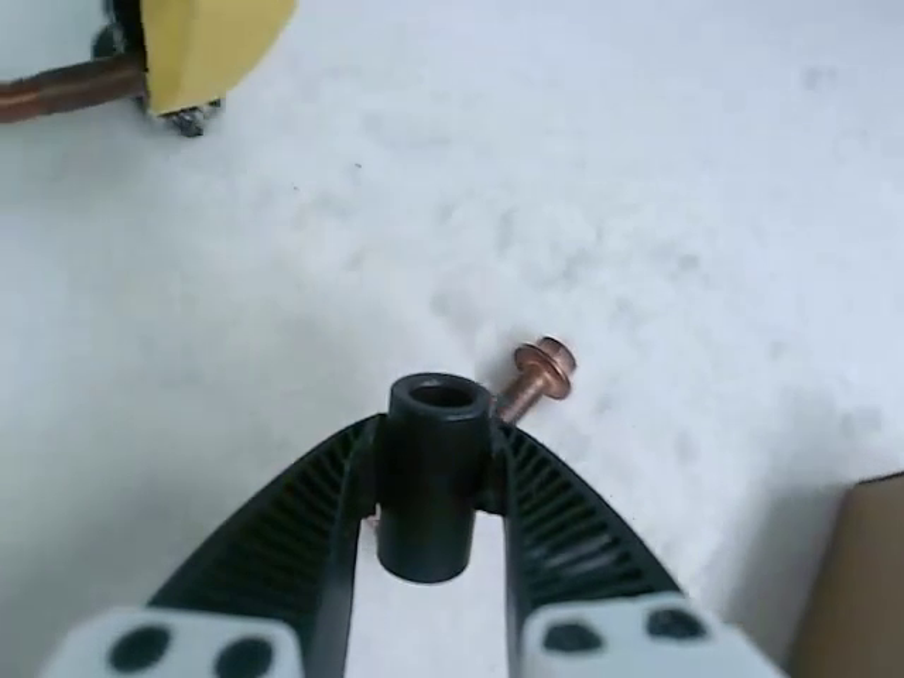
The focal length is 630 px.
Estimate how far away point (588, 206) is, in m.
0.229
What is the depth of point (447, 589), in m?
0.168
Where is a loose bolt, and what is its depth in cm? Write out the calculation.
Location: (540, 373)
Endpoints: (527, 413), (554, 339)
Span in the image = √((554 - 527)² + (413 - 339)²) = 79 px
True span ≈ 2.4 cm
Depth = focal length × true span / span in the image = 630 × 2.4 / 79 = 19.1 cm
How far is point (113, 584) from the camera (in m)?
0.149
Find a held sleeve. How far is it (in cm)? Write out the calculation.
Location: (427, 488)
Endpoints: (439, 373), (439, 582)
Span in the image = 582 - 373 = 209 px
True span ≈ 4.2 cm
Depth = focal length × true span / span in the image = 630 × 4.2 / 209 = 12.7 cm
